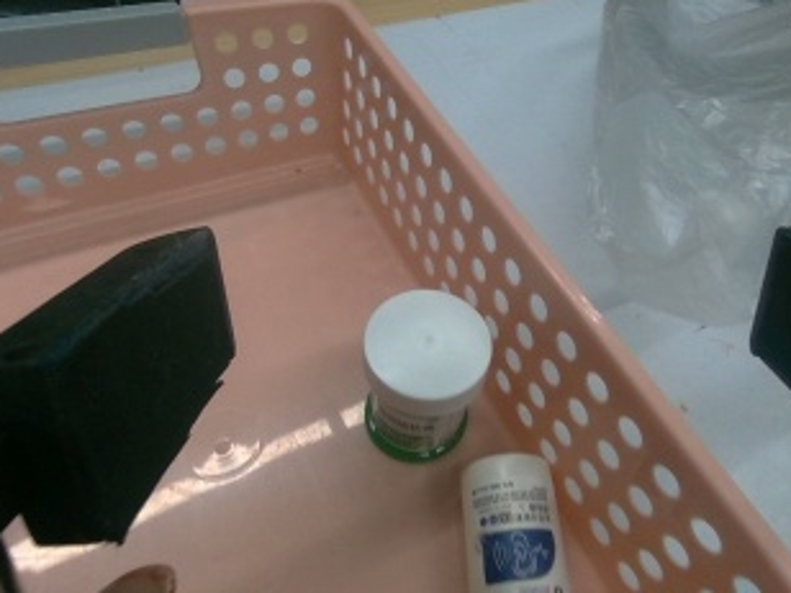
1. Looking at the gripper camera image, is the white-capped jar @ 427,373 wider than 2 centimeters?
Yep
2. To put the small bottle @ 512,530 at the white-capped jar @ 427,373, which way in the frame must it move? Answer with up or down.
Up
